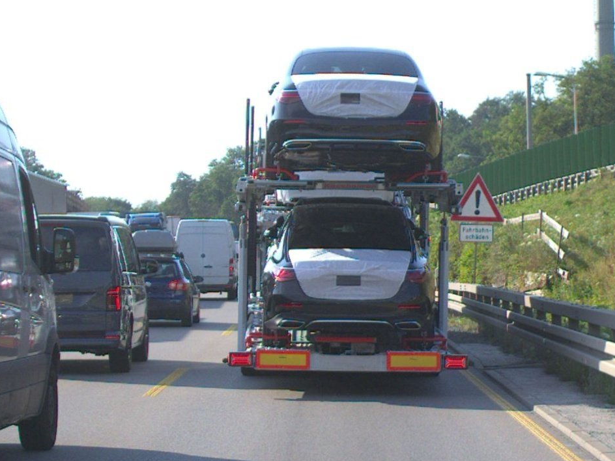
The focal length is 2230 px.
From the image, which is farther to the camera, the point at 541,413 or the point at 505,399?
the point at 505,399

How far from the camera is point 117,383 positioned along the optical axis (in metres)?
26.0

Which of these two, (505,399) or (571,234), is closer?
(505,399)

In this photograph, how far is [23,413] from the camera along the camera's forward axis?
14577mm

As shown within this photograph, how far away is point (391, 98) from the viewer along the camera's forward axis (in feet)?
75.3

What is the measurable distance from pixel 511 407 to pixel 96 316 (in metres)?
6.65

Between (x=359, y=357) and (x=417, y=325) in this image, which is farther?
(x=359, y=357)

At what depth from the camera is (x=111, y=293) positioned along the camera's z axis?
27.1 metres

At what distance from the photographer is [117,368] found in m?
27.0

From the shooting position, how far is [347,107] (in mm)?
22942

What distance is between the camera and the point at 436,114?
22.9 m

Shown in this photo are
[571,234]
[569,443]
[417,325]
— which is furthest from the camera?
[571,234]

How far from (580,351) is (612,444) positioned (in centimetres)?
752

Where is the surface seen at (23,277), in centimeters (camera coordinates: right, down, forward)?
(-185, 30, 1460)

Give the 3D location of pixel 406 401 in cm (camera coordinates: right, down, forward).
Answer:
(102, 175, 2294)

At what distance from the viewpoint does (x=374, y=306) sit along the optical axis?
24.7 m

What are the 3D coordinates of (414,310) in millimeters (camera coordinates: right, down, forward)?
(1084, 804, 22523)

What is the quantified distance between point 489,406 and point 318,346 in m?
2.74

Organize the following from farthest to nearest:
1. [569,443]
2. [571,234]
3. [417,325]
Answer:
[571,234] > [417,325] > [569,443]

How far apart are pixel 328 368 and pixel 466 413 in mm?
2421

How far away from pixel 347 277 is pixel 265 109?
5180mm

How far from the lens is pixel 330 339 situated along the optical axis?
2427 cm

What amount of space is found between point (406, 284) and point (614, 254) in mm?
26646
